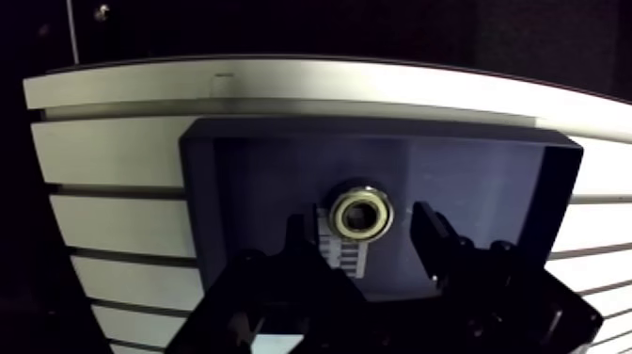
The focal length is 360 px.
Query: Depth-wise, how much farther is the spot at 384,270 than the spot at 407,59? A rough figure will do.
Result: 5 centimeters
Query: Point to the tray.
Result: 202,207
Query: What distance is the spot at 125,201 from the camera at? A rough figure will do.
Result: 20 centimeters
